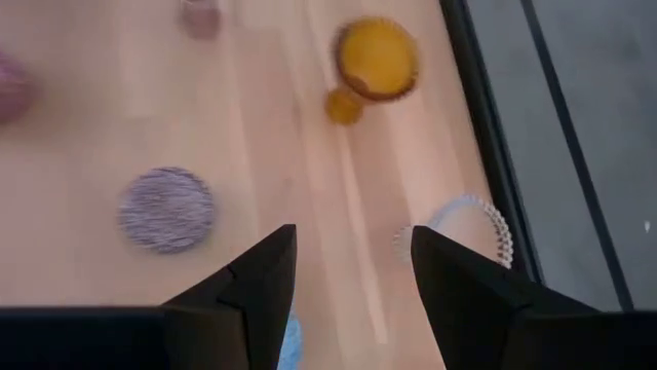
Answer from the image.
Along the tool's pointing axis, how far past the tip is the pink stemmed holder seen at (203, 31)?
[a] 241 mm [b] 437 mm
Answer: a
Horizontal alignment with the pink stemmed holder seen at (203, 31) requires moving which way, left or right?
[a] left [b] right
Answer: a
